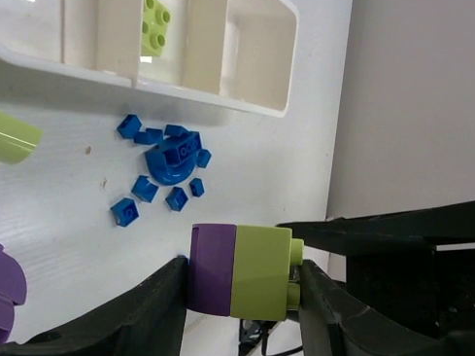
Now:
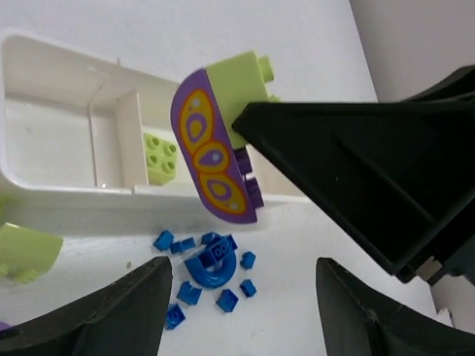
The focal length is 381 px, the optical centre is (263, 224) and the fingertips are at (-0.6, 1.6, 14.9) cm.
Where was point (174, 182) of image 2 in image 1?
[157, 59]
